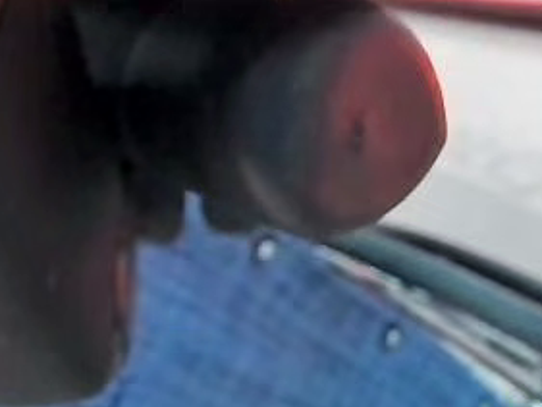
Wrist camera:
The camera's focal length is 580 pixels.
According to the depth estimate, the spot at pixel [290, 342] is 312 mm from the camera.
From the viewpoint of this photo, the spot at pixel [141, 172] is 81 mm away.
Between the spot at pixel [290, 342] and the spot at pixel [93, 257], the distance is 249 mm.
